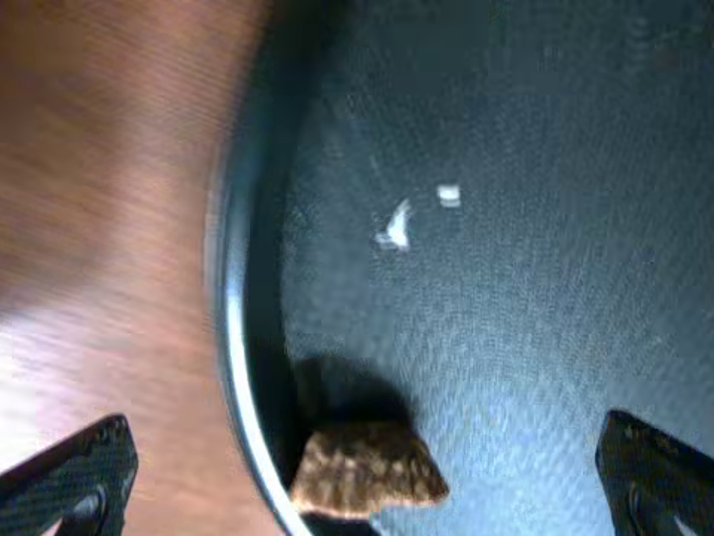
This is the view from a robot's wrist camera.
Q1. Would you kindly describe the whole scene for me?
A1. A dark, textured tray with a curved, raised rim rests on a reddish-brown surface that looks like wood. A rough brown chunk sits inside it against the rim, and two small white marks or bits show further up. Dark gripper fingertips appear at the lower left and lower right edges, and the picture is somewhat blurry.

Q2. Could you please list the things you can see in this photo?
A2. A dark tray, a brown chunk, small white bits, a wooden surface and gripper fingertips.

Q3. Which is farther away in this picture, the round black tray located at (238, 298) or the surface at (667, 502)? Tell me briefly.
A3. The round black tray located at (238, 298) is the more distant one.

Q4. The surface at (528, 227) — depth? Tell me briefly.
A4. 0.134 m or so.

